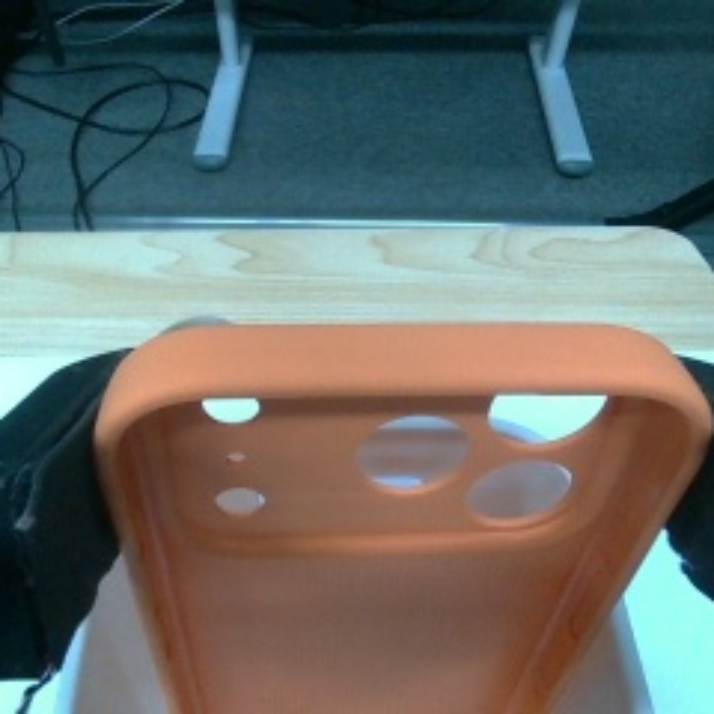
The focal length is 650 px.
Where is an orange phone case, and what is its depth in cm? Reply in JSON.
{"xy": [382, 551], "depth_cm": 9.4}
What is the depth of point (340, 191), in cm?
130.0
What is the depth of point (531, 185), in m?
1.30
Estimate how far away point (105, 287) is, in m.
0.32
